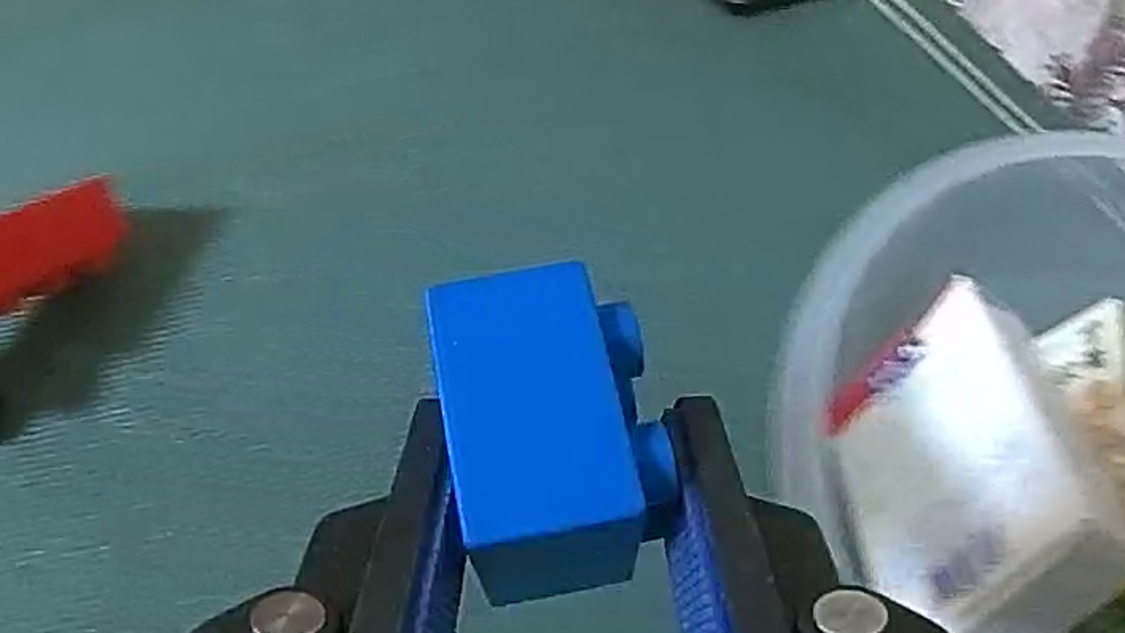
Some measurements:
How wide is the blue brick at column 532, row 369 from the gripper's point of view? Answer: 1.9 cm
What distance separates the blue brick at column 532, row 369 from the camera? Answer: The camera is 10.3 cm from the blue brick at column 532, row 369.
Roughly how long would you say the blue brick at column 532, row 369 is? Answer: Around 3.6 cm, longest side.
